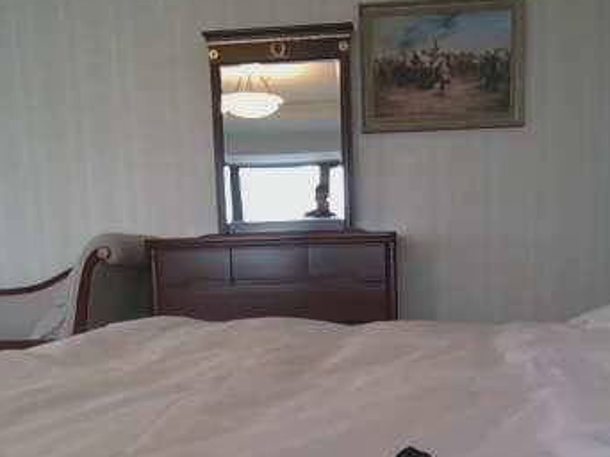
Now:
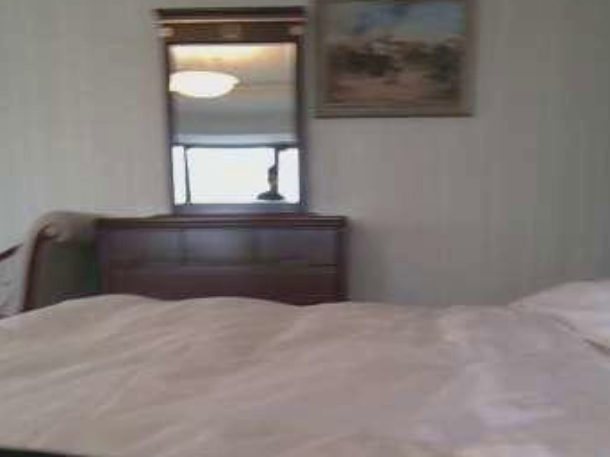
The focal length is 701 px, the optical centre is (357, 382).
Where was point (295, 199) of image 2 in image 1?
[342, 215]
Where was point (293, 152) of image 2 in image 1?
[340, 169]
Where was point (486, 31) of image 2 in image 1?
[536, 39]
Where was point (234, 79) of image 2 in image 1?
[279, 98]
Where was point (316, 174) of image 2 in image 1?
[364, 190]
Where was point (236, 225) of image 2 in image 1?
[284, 244]
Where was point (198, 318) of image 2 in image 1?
[244, 341]
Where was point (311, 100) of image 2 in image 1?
[358, 116]
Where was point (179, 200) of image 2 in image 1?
[227, 220]
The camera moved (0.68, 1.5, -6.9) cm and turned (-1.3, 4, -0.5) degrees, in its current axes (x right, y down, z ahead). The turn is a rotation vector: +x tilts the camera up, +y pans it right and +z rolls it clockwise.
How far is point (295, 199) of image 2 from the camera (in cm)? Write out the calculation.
Match in image 1: (342, 215)
Lens distortion: small
Corrected for the turn = (342, 215) rotated by (1.3, -4, 0.5) degrees = (294, 197)
Shift in y = 197 - 199 = -2 px, too small to triangulate
Depth by eye ≈ 365.0 cm
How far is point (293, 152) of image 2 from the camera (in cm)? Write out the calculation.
Match in image 1: (340, 169)
Lens distortion: small
Corrected for the turn = (340, 169) rotated by (1.3, -4, 0.5) degrees = (293, 150)
Shift in y = 150 - 152 = -2 px, too small to triangulate
Depth by eye ≈ 359.7 cm
